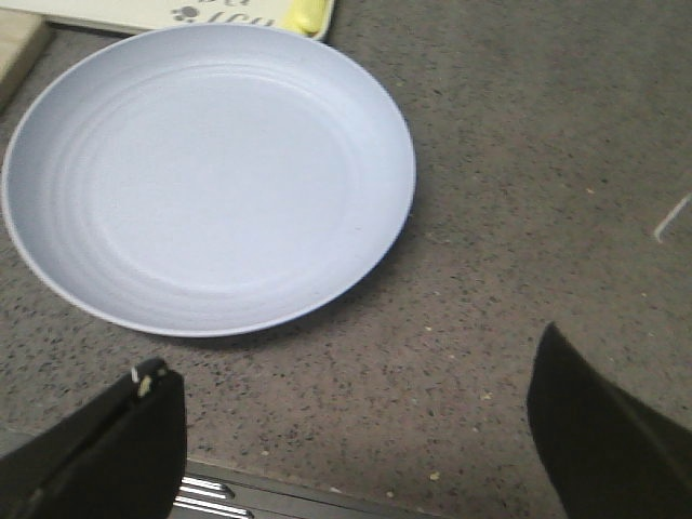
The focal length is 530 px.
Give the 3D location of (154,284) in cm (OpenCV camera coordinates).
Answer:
(-10.1, 2.0, 28.8)

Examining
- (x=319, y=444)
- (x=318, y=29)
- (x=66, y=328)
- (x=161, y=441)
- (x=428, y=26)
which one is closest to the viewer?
(x=161, y=441)

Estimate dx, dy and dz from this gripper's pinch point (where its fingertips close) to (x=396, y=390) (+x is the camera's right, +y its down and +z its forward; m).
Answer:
(0.024, 0.041, 0.152)

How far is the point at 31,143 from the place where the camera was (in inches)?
12.15

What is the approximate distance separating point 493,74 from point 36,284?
334 millimetres

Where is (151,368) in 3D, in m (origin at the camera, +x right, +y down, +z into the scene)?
(-0.038, 0.024, 0.106)

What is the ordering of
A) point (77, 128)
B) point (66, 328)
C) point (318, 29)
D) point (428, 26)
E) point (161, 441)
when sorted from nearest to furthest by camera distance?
point (161, 441)
point (66, 328)
point (77, 128)
point (318, 29)
point (428, 26)

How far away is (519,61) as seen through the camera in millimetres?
409

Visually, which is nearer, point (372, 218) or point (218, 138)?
point (372, 218)

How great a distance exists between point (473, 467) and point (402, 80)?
26.5cm

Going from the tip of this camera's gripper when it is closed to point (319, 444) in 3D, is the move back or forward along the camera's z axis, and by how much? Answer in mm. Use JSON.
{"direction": "forward", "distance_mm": 137}

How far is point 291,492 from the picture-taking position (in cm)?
25.2

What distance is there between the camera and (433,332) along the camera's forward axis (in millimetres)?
287

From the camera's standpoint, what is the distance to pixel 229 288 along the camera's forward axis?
29.0 centimetres

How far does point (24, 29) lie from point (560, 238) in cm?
38.6

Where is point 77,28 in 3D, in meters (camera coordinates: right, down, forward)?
(-0.196, -0.161, 0.397)

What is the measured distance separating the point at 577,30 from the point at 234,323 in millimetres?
365

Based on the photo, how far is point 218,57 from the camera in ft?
1.218

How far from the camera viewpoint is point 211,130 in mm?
351

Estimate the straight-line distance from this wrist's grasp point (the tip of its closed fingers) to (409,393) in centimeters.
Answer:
16.1

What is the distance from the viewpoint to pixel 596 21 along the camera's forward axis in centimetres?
44.2

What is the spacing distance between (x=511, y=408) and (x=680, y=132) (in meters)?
0.249

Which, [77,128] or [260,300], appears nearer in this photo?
[260,300]

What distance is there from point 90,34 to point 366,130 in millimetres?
222

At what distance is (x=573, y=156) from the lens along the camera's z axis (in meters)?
0.360

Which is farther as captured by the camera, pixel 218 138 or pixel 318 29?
pixel 318 29

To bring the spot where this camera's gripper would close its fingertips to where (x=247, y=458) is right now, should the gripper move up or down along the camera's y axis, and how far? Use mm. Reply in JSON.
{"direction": "down", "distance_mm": 66}
